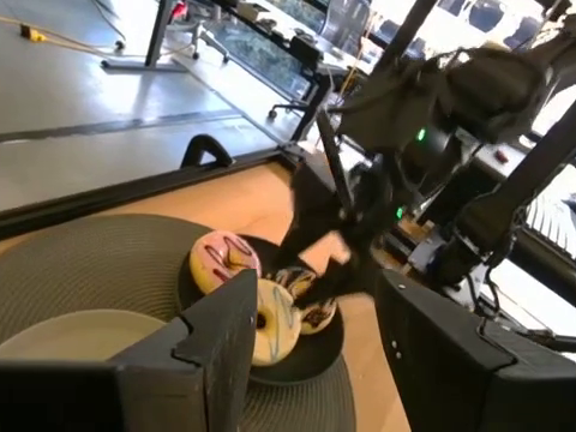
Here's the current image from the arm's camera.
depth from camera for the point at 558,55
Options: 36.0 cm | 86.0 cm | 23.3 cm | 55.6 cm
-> 36.0 cm
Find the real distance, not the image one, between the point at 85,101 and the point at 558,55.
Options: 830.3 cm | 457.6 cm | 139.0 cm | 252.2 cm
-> 252.2 cm
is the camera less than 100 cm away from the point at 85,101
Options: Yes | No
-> No
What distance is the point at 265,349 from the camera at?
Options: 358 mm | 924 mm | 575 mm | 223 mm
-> 358 mm
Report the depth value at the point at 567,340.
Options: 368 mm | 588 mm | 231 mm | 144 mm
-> 588 mm
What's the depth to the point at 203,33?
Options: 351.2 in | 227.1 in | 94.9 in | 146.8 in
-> 146.8 in
